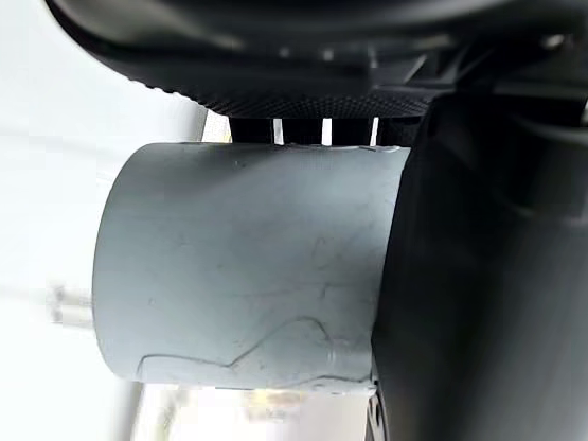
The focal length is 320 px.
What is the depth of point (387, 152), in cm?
8.4
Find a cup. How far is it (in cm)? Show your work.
Pixel: (237, 262)
Edges: (245, 388), (251, 147)
Size in pixels = sqrt((251 - 245)**2 + (388 - 147)**2) = 241 px
True size ~ 6.0 cm
Depth = focal length * true size / size in pixels = 320 * 6.0 / 241 = 8.0 cm
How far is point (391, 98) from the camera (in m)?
0.064
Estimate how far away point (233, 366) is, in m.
0.074
